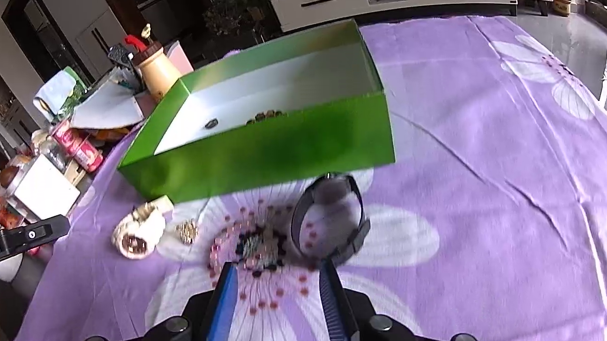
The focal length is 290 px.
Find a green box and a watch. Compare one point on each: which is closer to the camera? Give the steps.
Green box: at (317, 74), depth ≈ 37.8 cm
Watch: at (330, 188), depth ≈ 22.0 cm
Depths: 22.0 < 37.8
Closer: watch
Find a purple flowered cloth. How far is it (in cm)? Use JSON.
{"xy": [514, 209], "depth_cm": 16.2}
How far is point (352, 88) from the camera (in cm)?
33.0
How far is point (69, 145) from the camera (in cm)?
46.1
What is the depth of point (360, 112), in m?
0.199
